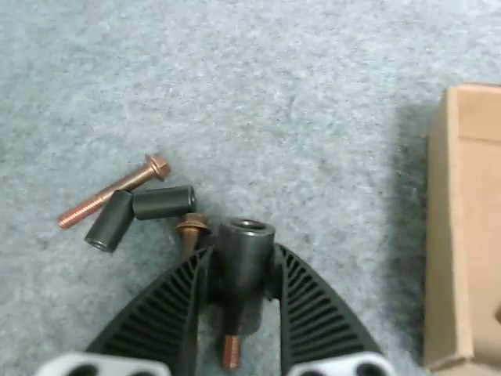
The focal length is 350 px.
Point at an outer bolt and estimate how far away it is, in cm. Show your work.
Pixel: (192, 227)
Edges: (181, 237), (208, 233)
Span in pixels = sqrt((208 - 181)^2 + (237 - 233)^2) = 27 px
True span: about 1.5 cm
Distance = focal length * true span / span in pixels = 350 * 1.5 / 27 = 19.4 cm
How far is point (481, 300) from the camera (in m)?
0.173
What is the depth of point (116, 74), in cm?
29.0
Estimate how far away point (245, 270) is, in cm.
11.5
